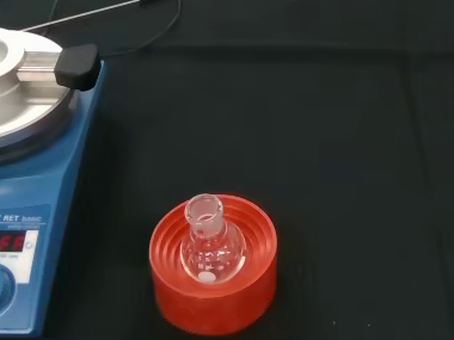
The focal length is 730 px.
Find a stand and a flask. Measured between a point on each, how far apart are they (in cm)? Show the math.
Stand: pixel (214, 311), depth ≈ 52.2 cm
Flask: pixel (212, 242), depth ≈ 52.9 cm
Difference across the image ≈ 4.8 cm
Depth difference = 52.9 − 52.2 = 0.7 cm
Straight-line distance = √(difference across the image² + depth difference²) = √(4.8² + 0.7²) = 4.9 cm
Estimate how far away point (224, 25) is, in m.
0.824
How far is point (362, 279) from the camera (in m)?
0.583
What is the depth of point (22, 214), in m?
0.545
